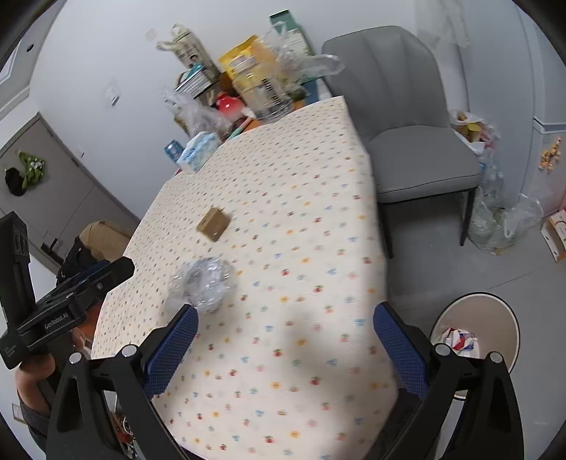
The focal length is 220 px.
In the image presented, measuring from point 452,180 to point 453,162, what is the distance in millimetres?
86

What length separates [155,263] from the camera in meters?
0.419

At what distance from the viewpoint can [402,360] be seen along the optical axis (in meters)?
0.070

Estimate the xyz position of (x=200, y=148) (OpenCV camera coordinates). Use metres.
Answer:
(-0.253, -0.255, 0.622)

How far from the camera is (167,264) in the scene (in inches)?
15.19

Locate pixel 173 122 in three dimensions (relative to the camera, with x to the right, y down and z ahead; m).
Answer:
(-0.631, -0.629, 1.058)

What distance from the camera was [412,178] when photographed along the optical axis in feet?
1.994

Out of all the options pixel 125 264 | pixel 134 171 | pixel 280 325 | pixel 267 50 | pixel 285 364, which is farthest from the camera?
pixel 134 171

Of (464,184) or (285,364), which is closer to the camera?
(285,364)

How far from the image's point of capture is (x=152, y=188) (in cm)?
147.6

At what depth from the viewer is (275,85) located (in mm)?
517

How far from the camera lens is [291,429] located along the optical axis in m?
0.129

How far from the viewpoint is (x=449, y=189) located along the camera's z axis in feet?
1.821

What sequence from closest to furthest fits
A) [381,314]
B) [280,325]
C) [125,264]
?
[381,314]
[125,264]
[280,325]

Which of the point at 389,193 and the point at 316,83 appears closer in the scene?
the point at 389,193

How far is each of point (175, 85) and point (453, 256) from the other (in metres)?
1.592

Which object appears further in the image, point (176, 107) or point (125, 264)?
point (176, 107)

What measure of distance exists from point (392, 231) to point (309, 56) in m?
0.874

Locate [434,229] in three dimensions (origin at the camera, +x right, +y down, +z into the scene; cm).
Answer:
(73.4, -1.0, 90.0)

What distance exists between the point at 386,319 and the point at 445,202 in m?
1.187

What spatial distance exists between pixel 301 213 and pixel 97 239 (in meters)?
0.853

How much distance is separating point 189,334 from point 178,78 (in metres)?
1.156

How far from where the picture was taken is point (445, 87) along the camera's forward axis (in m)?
0.707
